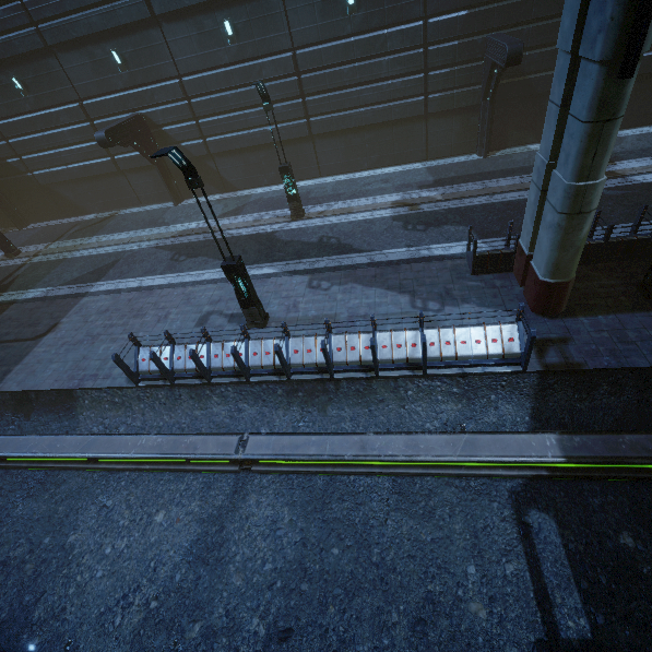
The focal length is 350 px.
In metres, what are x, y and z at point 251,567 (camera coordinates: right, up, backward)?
(-1.57, -5.12, -7.47)

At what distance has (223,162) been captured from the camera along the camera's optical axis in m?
20.4

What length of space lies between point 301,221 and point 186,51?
32.8 feet

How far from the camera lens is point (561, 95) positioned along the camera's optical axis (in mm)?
7060

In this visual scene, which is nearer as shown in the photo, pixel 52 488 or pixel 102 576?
pixel 102 576

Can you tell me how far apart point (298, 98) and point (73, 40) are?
11.1 metres

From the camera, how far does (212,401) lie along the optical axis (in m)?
10.3

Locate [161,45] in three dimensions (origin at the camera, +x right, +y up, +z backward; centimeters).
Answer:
(-793, 1352, -1693)

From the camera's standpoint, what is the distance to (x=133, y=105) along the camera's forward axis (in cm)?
1874

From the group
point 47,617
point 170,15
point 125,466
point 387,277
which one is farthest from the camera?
point 170,15

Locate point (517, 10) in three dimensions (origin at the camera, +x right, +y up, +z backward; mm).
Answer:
(7994, 13187, -14374)

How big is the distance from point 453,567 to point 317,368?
205 inches

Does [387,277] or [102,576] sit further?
[387,277]

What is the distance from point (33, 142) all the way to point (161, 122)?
834cm

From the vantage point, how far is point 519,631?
590 cm

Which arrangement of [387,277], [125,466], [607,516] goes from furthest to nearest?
[387,277], [125,466], [607,516]

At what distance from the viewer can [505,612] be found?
6.11 meters

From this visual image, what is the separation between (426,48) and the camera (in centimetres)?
1592

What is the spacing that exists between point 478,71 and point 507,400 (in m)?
15.7

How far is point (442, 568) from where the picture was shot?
6.75m

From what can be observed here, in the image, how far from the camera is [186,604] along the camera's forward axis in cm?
723

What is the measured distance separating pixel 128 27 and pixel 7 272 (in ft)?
45.8

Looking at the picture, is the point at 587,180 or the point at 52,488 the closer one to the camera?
the point at 587,180
